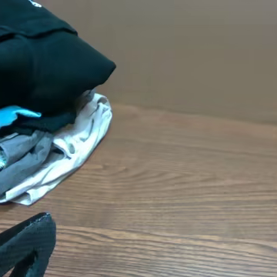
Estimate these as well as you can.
How far away is the black garment at [5, 62] from the hand's fingertips in mm?
=> 272
